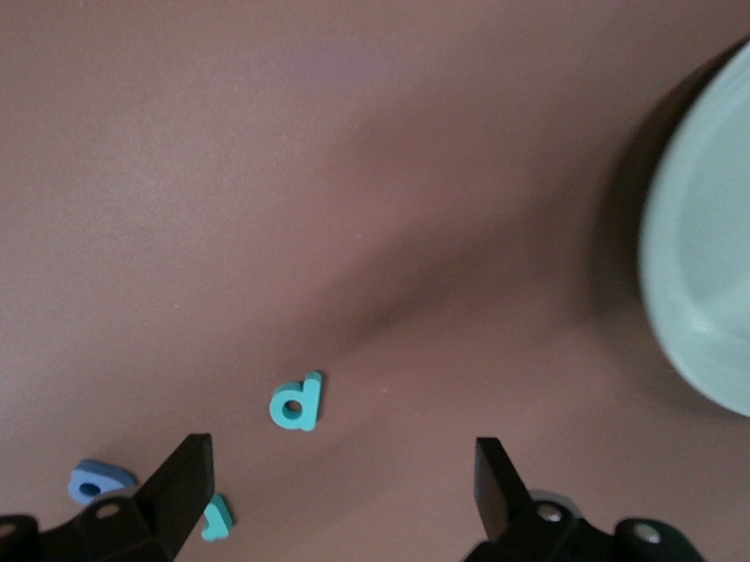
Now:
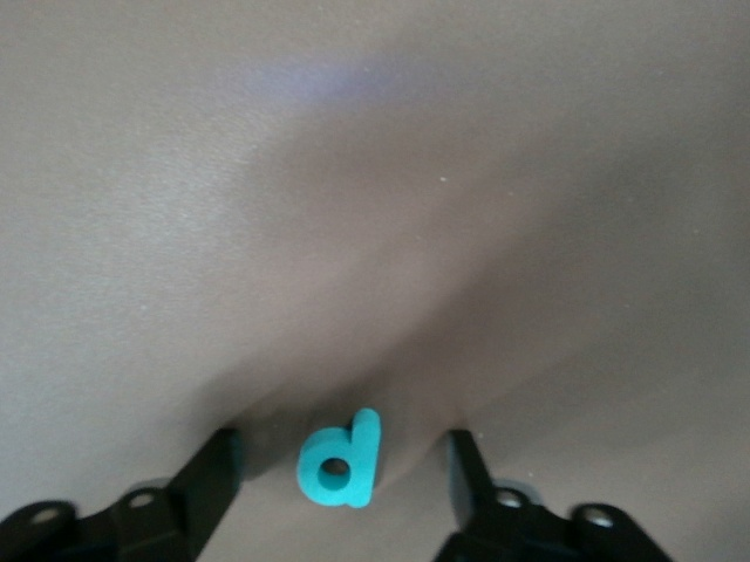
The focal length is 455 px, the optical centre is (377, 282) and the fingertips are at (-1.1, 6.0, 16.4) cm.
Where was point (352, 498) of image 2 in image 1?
[303, 425]
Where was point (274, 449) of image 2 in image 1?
[255, 389]
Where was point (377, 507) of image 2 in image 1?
[320, 432]
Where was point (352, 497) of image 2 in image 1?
[303, 424]
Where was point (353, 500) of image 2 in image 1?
[304, 426]
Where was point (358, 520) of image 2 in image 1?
[307, 439]
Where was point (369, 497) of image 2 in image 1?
[314, 425]
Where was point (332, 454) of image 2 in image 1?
[291, 398]
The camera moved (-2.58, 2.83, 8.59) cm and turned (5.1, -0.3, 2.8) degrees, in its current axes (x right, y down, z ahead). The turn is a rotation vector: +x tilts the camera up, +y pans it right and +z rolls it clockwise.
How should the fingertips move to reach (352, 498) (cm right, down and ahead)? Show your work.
In image 1: (303, 425)
Lens distortion: small
With the camera's turn undone = (303, 425) rotated by (-5.1, 0.3, -2.8) degrees = (311, 474)
Disparity in x = 311 − 352 = -41 px
Pixels from centre = 311 − 377 = -66 px
Depth = (focal length × move right − pixels from centre × move ahead) / disparity = (455 × (-2.58) − (-66) × 8.59) / (-41) = (-1173.9 − (-566.94)) / (-41) = -606.96 / (-41) = 14.8 cm
Right of the camera = (x − centre x) × depth / focal length = (352 − 377) × 14.8 / 455 = -0.8 cm
Down from the camera = (y − centre y) × depth / focal length = (498 − 282) × 14.8 / 455 = 7.0 cm
Offset = (right, down, depth) − fingertips = (-0.8, 7.0, 14.8) − (-1.1, 6.0, 16.4) = (0.3, 1.0, -1.6) cm
Between the fingers? yes
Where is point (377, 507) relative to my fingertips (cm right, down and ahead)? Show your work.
In image 1: (320, 432)
Lens distortion: small
With the camera's turn undone = (320, 432) rotated by (-5.1, 0.3, -2.8) degrees = (329, 481)
Disparity in x = 329 − 377 = -48 px
Pixels from centre = 329 − 377 = -48 px
Depth = (focal length × move right − pixels from centre × move ahead) / disparity = (455 × (-2.58) − (-48) × 8.59) / (-48) = (-1173.9 − (-412.32)) / (-48) = -761.58 / (-48) = 15.9 cm
Right of the camera = (x − centre x) × depth / focal length = (377 − 377) × 15.9 / 455 = 0.0 cm
Down from the camera = (y − centre y) × depth / focal length = (507 − 282) × 15.9 / 455 = 7.9 cm
Offset = (right, down, depth) − fingertips = (0.0, 7.9, 15.9) − (-1.1, 6.0, 16.4) = (1.1, 1.9, -0.5) cm
Between the fingers? no
